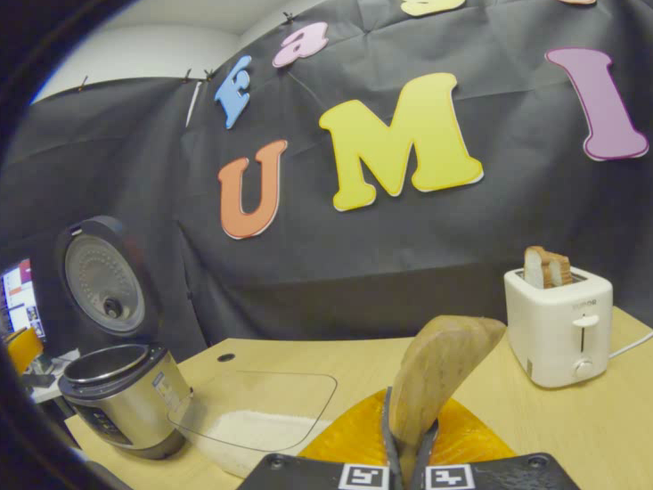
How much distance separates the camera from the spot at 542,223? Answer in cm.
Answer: Close to 43.2 centimetres.
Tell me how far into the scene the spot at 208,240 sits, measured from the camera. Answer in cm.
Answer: It's about 97.0 centimetres away.
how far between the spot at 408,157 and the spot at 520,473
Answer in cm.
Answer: About 62.0 centimetres.
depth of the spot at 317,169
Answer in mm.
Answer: Depth: 732 millimetres.
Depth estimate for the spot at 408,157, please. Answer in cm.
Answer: Estimated at 57.9 centimetres.
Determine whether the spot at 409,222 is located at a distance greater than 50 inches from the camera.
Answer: No
